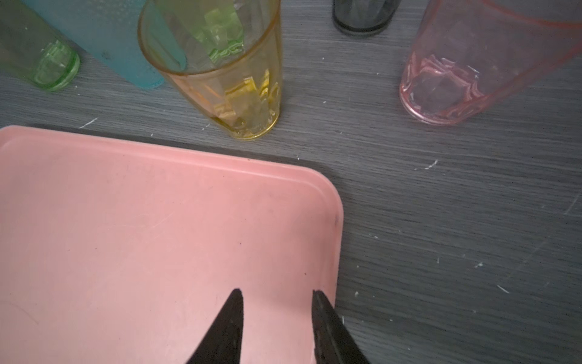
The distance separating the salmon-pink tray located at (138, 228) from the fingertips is 0.153 m.
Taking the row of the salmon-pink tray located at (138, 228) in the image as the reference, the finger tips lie below it.
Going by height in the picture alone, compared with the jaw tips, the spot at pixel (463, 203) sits higher.
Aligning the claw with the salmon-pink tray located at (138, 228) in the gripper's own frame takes 0.124 m to the left and 0.028 m down.
